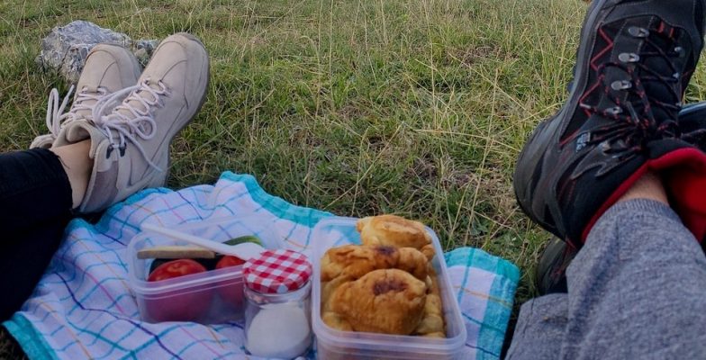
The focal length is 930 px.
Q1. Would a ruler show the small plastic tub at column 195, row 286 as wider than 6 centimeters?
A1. Yep

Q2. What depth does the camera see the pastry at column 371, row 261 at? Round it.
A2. The distance between the camera and the pastry at column 371, row 261 comes out to 91 centimeters.

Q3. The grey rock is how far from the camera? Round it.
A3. The distance between the lens and the grey rock is 156 centimeters.

